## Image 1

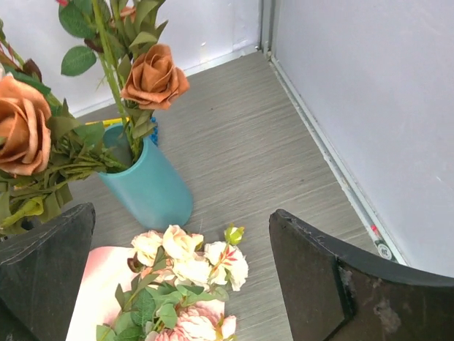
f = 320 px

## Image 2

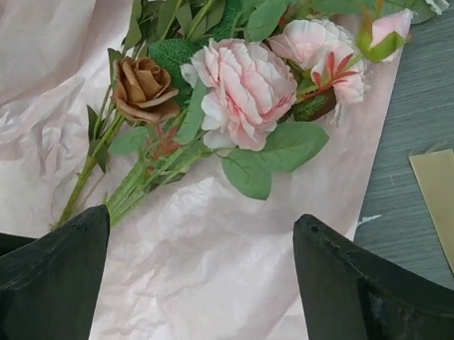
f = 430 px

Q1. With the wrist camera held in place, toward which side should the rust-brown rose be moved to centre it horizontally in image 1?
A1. right

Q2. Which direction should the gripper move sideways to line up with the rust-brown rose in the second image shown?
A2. left

